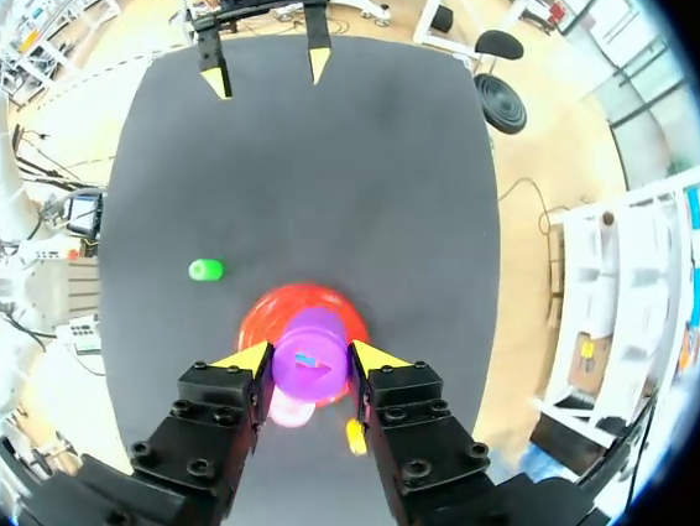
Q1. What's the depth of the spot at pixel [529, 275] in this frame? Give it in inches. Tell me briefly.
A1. The spot at pixel [529, 275] appears at a camera distance of 47.5 in.

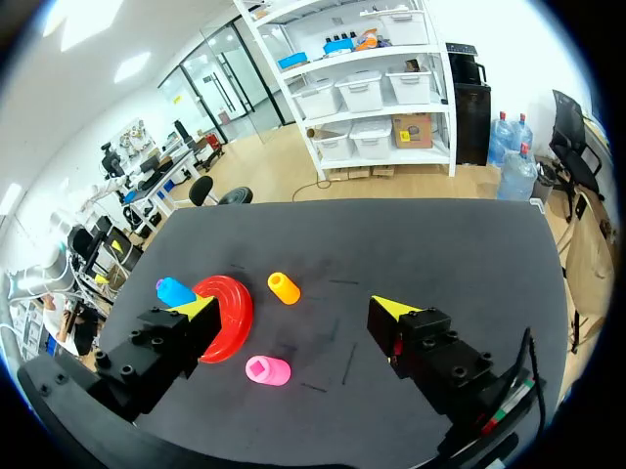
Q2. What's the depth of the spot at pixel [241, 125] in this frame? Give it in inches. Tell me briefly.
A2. The spot at pixel [241, 125] appears at a camera distance of 150.8 in.

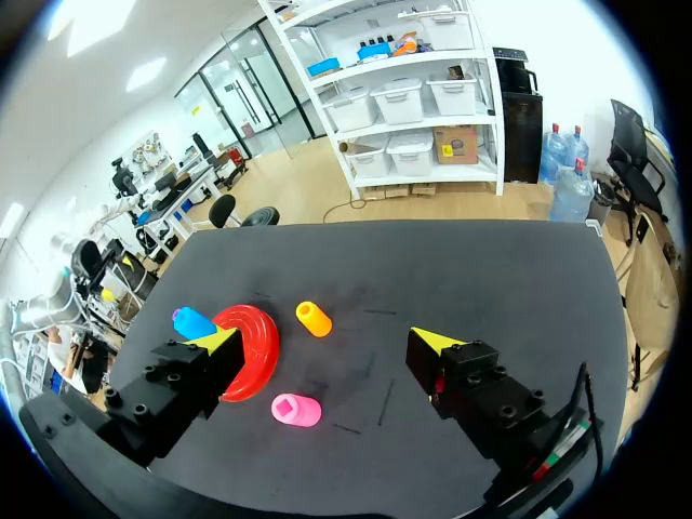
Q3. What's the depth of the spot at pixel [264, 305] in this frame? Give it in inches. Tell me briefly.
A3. The spot at pixel [264, 305] appears at a camera distance of 15.3 in.

